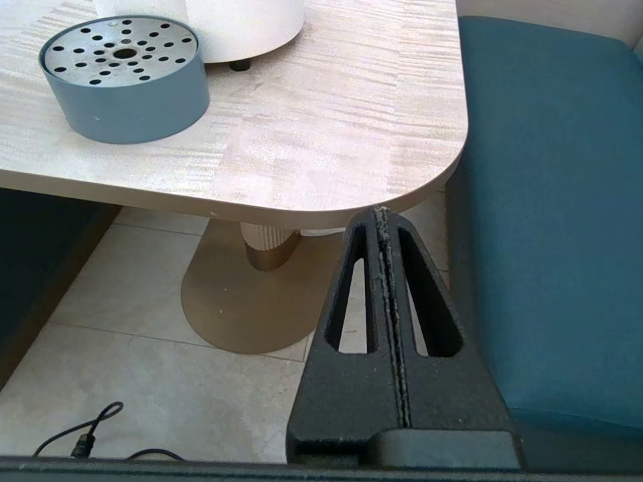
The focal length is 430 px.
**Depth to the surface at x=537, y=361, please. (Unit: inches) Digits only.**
20

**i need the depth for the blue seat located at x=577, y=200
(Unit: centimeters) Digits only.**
69

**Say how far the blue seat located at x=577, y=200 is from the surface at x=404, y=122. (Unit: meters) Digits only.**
0.43

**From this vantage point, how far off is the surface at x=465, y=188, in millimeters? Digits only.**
762

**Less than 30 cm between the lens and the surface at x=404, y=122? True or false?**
false

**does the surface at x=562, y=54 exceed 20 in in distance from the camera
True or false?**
true

